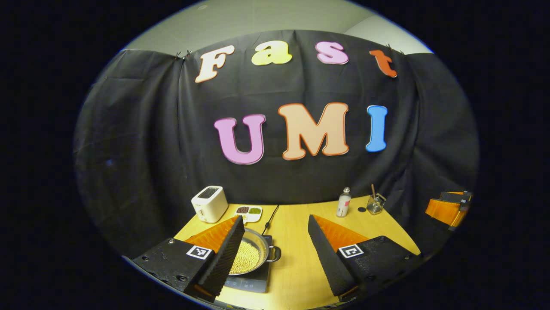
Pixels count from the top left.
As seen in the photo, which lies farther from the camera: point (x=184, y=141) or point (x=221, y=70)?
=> Point (x=184, y=141)
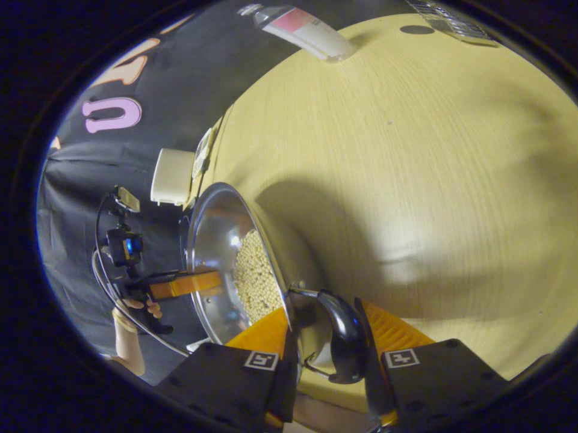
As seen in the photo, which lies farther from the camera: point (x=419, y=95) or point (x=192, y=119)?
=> Point (x=192, y=119)
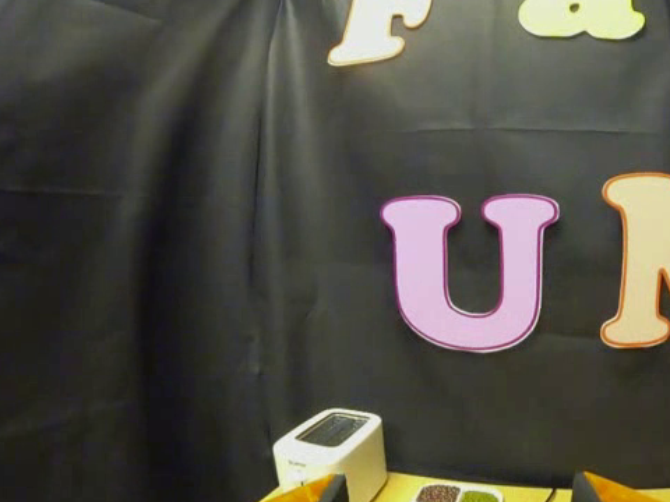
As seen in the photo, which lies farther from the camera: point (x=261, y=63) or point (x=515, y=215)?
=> Point (x=261, y=63)
